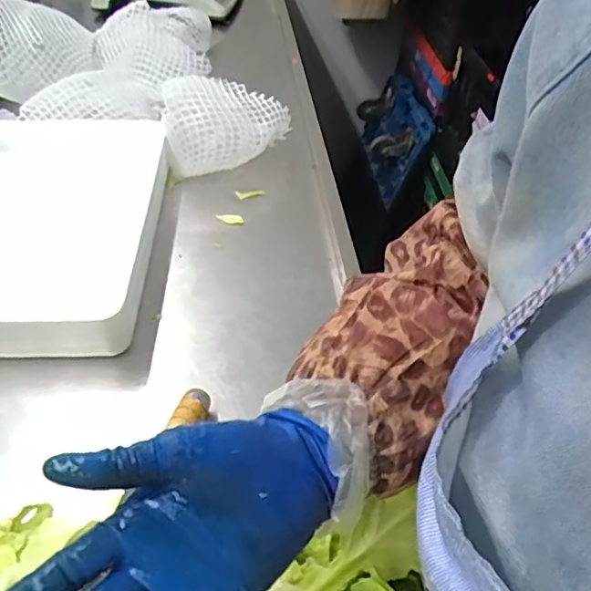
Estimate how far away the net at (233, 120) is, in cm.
76.6
